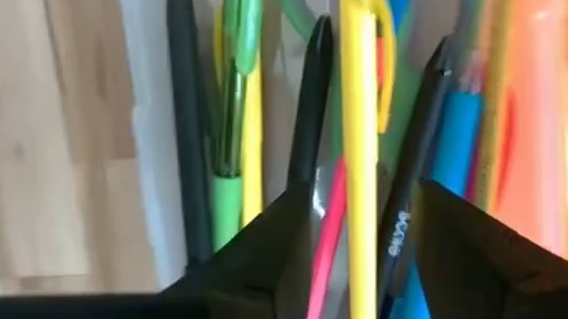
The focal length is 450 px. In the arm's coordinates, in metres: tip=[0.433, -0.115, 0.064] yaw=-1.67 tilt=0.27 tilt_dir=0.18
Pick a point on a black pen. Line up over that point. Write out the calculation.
Black pen: at (189, 92)
Where the gripper would land: (358, 169)
Offset right in the picture ≈ -0.058 m
Offset up in the picture ≈ 0.023 m
Picture right, in the arm's axes = (cos(yaw), sin(yaw)) = (cos(-1.67), sin(-1.67)) = (-0.099, -0.995)
Picture up, in the arm's axes = (-sin(yaw), cos(yaw)) = (0.995, -0.099)
Move = offset right × picture right + offset up × picture up = -0.058 × (-0.099, -0.995) + 0.023 × (0.995, -0.099) = (0.029, 0.055) m
New position = tip + move = (0.433, -0.115) + (0.029, 0.055) = (0.462, -0.060) m
Length of the move = √(0.029² + 0.055²) = 0.062 m
Lined up to begin with (within 0.02 m)? 0.062 ≥ 0.02, so no
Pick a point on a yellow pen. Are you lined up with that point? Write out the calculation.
Yellow pen: at (366, 10)
Where the gripper would land: (358, 169)
Offset right in the picture ≈ 0.002 m
Offset up in the picture ≈ 0.048 m
Picture right, in the arm's axes = (cos(yaw), sin(yaw)) = (cos(-1.67), sin(-1.67)) = (-0.099, -0.995)
Picture up, in the arm's axes = (-sin(yaw), cos(yaw)) = (0.995, -0.099)
Move = offset right × picture right + offset up × picture up = 0.002 × (-0.099, -0.995) + 0.048 × (0.995, -0.099) = (0.048, -0.007) m
New position = tip + move = (0.433, -0.115) + (0.048, -0.007) = (0.481, -0.122) m
Length of the move = √(0.048² + (-0.007)²) = 0.049 m
Lined up (within 0.02 m)? 0.049 ≥ 0.02, so no
